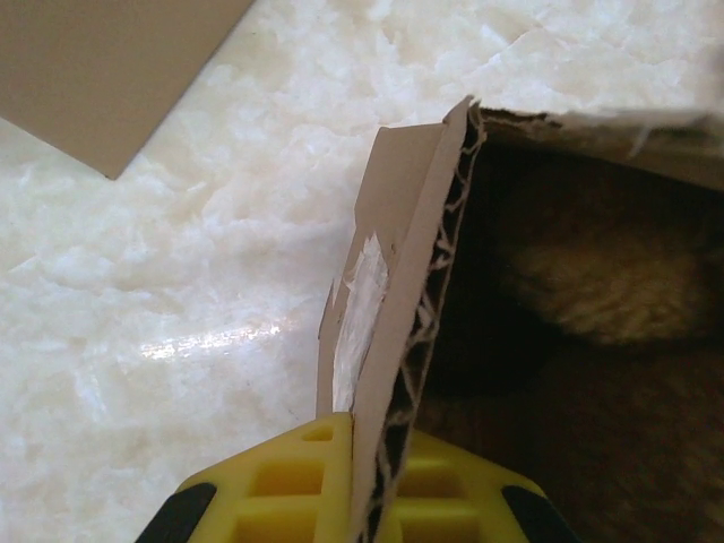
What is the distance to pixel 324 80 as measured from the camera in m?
0.34

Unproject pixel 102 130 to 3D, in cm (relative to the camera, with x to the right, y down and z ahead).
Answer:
(-15.5, -8.9, 27.0)

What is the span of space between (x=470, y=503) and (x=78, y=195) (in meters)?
0.34

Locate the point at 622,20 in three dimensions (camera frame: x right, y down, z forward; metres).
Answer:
(0.219, -0.208, 0.359)

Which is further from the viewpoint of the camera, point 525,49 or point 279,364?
point 525,49

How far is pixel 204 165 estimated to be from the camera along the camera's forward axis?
32.4 centimetres

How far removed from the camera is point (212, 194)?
32.3cm

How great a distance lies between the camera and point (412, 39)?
0.34 metres

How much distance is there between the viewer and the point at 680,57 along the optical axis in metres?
0.36

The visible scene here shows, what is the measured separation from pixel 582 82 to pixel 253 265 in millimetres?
296

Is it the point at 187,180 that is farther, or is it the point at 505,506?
the point at 187,180

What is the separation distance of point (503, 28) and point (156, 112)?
0.893ft

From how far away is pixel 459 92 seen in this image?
0.34m

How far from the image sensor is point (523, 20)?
35.1 centimetres

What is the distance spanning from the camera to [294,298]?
0.33 metres

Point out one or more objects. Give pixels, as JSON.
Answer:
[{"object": "upright corrugated box wall", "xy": [416, 249]}]

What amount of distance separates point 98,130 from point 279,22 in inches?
6.21
